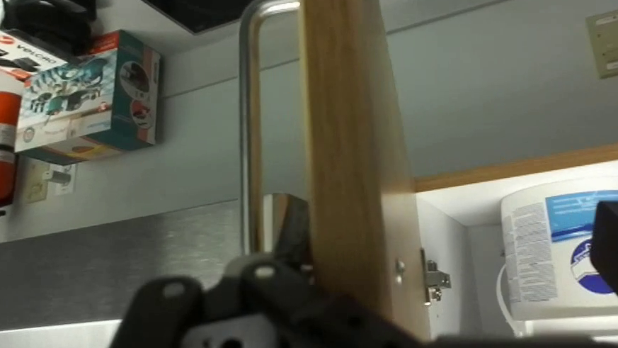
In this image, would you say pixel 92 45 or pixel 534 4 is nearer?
pixel 534 4

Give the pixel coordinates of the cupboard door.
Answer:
(340, 77)

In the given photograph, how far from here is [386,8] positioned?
1011 mm

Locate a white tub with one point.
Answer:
[577, 247]

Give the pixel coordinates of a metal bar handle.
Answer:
(249,113)

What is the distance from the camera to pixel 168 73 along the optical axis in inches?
50.30

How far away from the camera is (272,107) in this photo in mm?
1104

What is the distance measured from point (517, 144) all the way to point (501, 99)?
8.5cm

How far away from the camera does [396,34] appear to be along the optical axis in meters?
0.991

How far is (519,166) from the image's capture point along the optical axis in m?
0.527

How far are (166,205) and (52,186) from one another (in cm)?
38.3

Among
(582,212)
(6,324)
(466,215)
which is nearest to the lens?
(6,324)

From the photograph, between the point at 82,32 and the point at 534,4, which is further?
the point at 82,32

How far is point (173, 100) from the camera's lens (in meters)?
1.256

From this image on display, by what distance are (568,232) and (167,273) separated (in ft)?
1.300

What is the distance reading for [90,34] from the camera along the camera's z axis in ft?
3.737

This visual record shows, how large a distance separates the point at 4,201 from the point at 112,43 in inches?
22.30

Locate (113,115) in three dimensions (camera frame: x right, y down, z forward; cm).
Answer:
(-40.7, -12.3, 112.2)

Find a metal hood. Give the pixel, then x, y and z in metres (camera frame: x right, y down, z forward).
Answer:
[71,261], at (-0.189, 0.069, 0.435)

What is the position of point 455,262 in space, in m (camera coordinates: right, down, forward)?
(0.196, 0.118, 0.684)

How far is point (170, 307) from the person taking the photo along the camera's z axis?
0.347ft
